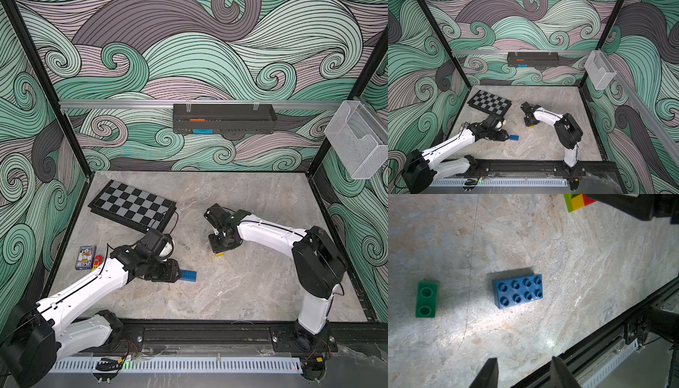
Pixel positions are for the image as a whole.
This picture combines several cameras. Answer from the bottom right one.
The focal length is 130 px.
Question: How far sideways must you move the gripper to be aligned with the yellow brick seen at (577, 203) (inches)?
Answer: 3.0 in to the right

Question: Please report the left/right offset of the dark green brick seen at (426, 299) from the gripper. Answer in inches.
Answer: 3.5 in to the left

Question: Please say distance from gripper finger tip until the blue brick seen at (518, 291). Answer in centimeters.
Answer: 8.2 cm

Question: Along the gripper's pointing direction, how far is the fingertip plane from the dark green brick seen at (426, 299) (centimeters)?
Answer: 4.0 cm

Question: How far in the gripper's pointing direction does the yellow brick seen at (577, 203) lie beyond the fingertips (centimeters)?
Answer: 14.9 cm

